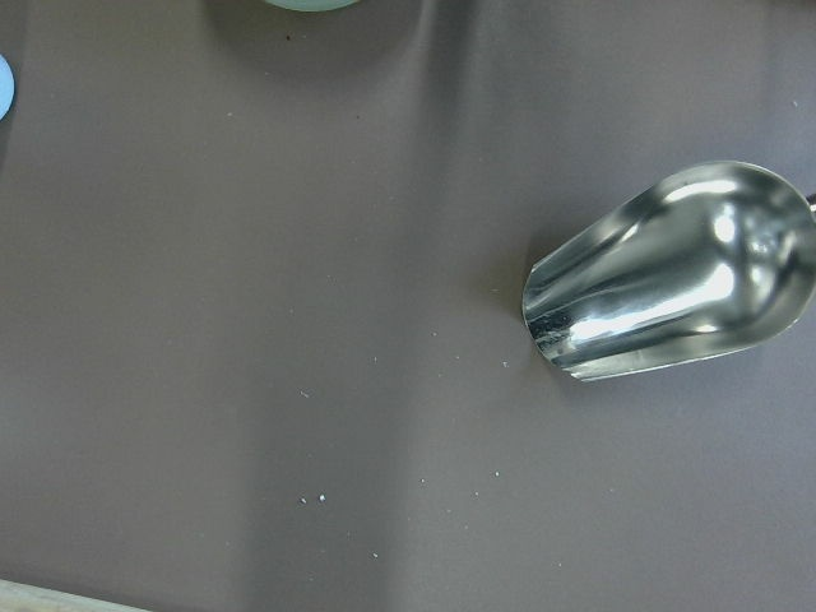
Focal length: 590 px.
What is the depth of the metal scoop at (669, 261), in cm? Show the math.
Physical size ~ 9.5 cm
Endpoints: (651, 187), (694, 360)
Size in the image = sqrt((694 - 651)**2 + (360 - 187)**2) = 178 px
Distance = focal length * physical size / size in the image = 590 * 9.5 / 178 = 31.5 cm
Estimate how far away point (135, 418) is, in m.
0.353
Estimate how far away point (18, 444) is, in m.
0.356
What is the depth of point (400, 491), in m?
0.342
